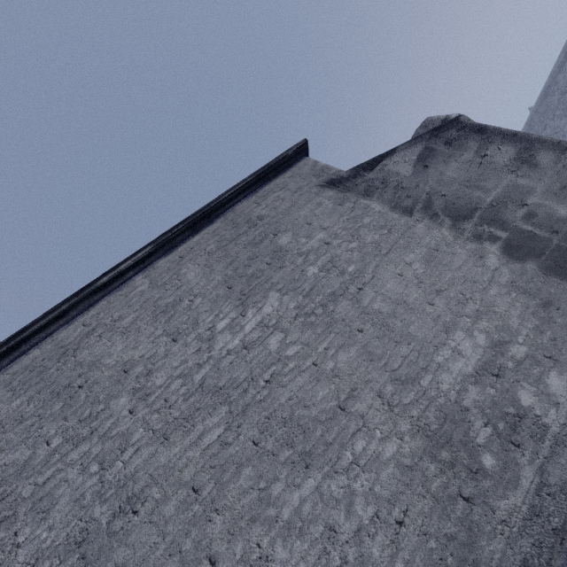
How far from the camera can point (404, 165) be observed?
4281mm

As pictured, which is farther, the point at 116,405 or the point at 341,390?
the point at 116,405

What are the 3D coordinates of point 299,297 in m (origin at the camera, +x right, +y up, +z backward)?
(0.20, -0.18, -3.70)

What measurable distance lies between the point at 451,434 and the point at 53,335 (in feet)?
16.3

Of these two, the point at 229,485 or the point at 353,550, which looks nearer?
the point at 353,550

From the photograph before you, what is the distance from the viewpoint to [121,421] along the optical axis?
308 cm

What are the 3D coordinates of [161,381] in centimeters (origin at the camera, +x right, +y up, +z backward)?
(-141, -114, -329)

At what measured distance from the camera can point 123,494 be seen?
2.66 m

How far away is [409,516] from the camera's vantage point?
7.44ft

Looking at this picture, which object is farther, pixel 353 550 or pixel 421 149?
pixel 421 149

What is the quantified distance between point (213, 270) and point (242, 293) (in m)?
0.68

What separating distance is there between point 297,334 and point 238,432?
121 cm

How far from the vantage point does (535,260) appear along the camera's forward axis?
11.2 ft

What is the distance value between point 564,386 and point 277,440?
8.97 feet

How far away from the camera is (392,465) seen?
248 cm

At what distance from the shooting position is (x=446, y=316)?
10.6 ft

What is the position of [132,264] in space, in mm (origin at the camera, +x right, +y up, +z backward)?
(-2310, 291, -4336)

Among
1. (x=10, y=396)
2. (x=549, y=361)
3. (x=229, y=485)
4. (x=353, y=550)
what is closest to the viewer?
(x=353, y=550)

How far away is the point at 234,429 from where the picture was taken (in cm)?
286

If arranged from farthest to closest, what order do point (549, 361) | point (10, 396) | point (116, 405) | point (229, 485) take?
point (10, 396) > point (116, 405) > point (549, 361) > point (229, 485)

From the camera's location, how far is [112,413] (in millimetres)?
3152

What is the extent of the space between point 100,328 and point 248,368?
7.38 ft

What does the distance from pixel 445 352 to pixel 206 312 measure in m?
2.86
